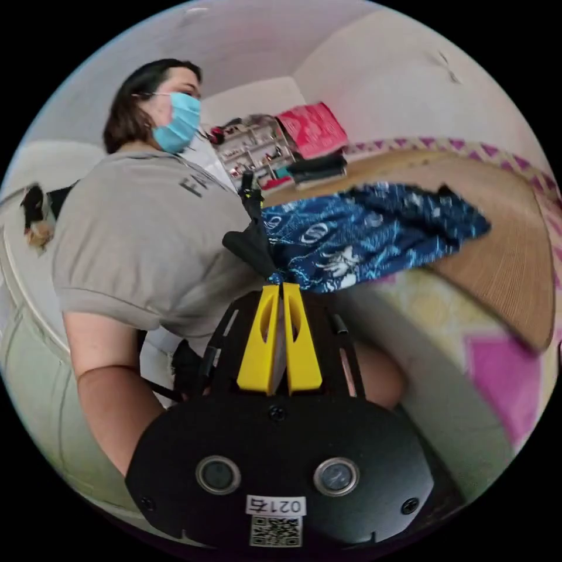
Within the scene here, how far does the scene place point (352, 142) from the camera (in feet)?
6.495

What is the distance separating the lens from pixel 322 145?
6.792 ft

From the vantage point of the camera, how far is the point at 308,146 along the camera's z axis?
2069mm

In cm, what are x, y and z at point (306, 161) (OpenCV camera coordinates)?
(16.1, -84.3, 94.6)

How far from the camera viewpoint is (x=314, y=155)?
7.005 feet

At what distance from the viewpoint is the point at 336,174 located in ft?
2.969

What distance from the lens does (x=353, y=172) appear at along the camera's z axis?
977 millimetres

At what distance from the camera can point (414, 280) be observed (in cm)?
25.2

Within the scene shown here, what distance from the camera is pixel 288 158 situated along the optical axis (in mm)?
2354

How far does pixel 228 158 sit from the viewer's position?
213.7 cm
